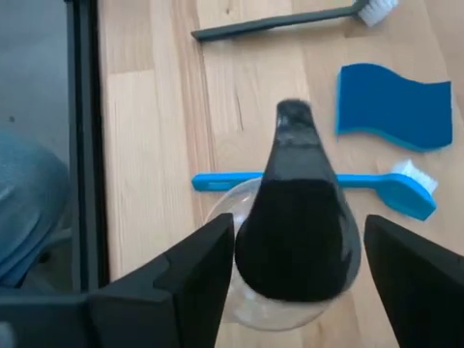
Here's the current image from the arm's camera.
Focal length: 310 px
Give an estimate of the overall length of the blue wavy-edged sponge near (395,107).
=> Roughly 0.106m.
